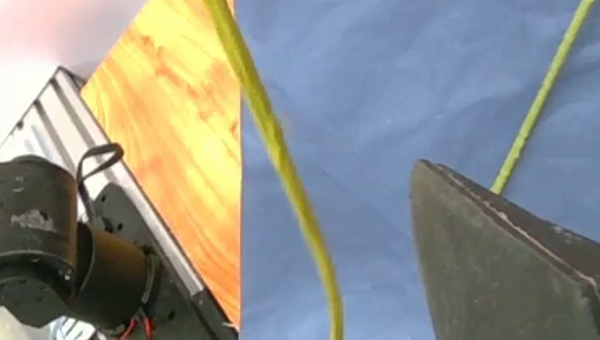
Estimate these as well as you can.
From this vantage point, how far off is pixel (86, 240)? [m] 0.447 metres
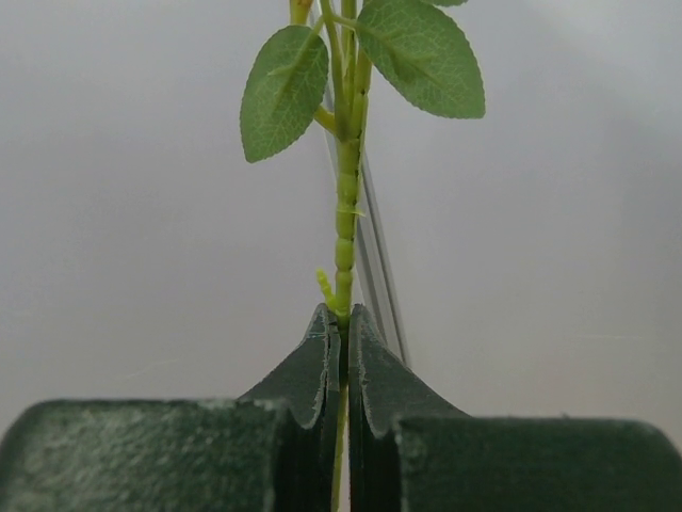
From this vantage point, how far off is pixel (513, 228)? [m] 0.473 metres
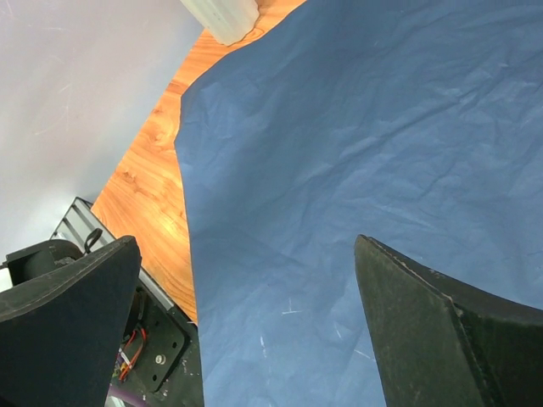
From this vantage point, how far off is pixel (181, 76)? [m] 0.610 metres
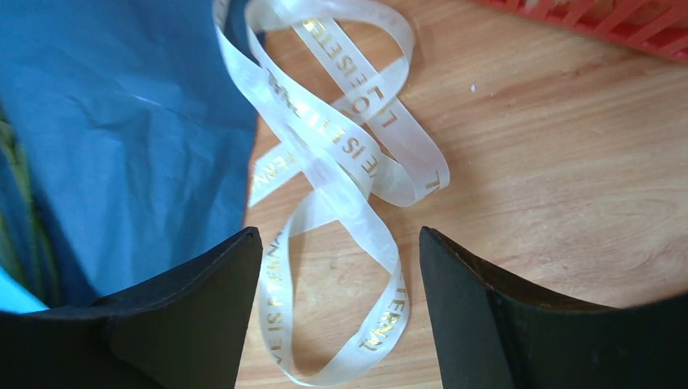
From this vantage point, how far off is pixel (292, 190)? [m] 0.242 metres
